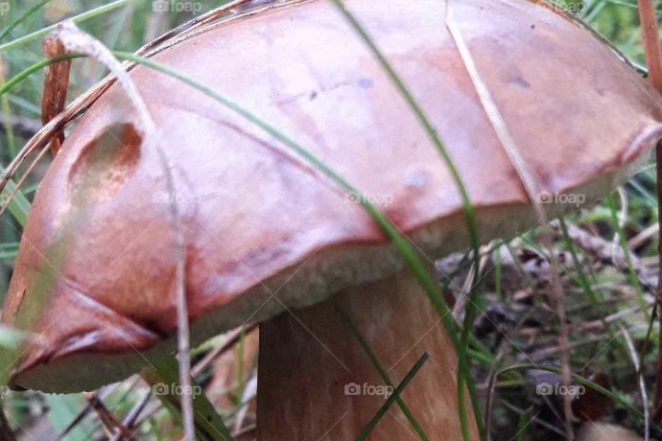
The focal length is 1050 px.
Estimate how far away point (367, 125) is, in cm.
11.5
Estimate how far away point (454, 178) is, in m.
0.110
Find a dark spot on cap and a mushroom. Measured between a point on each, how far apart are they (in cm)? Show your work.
Dark spot on cap: pixel (105, 163), depth ≈ 12.9 cm
Mushroom: pixel (337, 271), depth ≈ 11.5 cm
Offset in the image plane ≈ 3.2 cm
Depth offset = 12.9 - 11.5 = 1.4 cm
Distance = √(offset in the image plane² + depth offset²) = √(3.2² + 1.4²) = 3.5 cm
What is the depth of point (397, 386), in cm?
14.3
